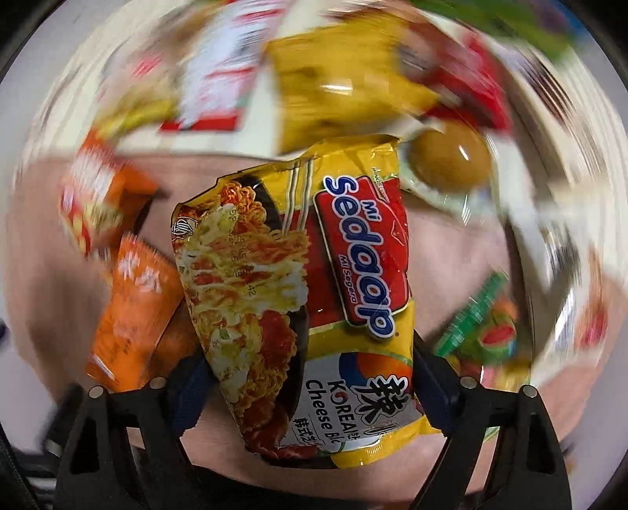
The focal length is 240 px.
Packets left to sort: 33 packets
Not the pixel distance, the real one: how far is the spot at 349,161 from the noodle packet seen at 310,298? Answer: About 5.1 centimeters, straight-line.
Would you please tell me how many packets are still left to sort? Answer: 33 packets
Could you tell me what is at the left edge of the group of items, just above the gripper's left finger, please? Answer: It is a shiny orange packet with white markings.
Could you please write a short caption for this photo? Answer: A gripper reaches down over a packet of Mi Sedaap noodles surrounded by assorted snack packages.
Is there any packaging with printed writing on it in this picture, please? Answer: Yes, there is.
